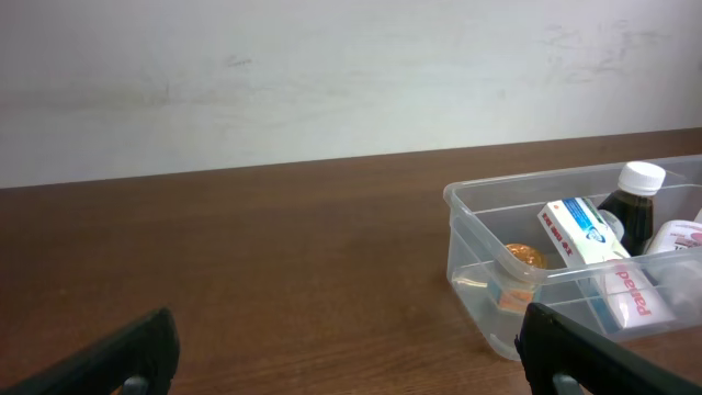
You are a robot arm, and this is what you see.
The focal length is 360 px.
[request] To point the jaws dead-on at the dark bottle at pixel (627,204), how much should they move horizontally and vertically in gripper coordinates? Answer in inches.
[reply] 10.1 in to the right, 3.0 in down
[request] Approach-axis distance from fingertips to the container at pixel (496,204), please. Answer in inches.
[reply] About 9.0 in
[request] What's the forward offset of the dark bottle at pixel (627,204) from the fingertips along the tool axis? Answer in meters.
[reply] About 0.220 m
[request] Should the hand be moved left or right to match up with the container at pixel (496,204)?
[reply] Right
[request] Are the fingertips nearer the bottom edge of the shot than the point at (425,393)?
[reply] No
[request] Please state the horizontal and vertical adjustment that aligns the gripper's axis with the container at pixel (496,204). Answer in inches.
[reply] 5.4 in to the right, 3.2 in down
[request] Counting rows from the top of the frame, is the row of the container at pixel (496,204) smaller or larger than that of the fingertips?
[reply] Smaller
